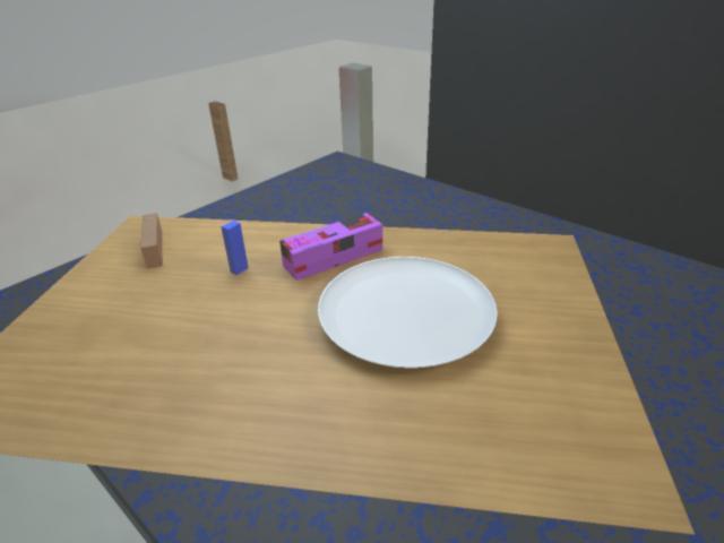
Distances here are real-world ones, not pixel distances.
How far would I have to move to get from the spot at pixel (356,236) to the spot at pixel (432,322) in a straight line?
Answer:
About 12.8 centimetres.
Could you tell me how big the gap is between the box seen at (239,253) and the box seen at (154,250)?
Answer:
About 7.4 centimetres.
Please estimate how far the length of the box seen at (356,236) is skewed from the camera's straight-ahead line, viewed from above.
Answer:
About 59°.
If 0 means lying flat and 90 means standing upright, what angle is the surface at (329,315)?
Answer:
About 27°.
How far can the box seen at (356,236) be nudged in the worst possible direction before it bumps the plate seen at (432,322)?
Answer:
About 2.5 centimetres.
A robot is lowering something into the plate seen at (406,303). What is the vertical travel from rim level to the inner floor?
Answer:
About 0.9 centimetres.
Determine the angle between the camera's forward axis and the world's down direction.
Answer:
About 56°.
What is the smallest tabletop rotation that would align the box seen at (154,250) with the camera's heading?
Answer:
About 17°.
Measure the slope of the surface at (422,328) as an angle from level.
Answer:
About 0°.
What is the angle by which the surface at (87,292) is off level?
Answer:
About 0°.
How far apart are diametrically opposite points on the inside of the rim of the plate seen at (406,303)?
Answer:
About 14.9 centimetres.
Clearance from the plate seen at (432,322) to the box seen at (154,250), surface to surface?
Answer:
About 18.2 centimetres.
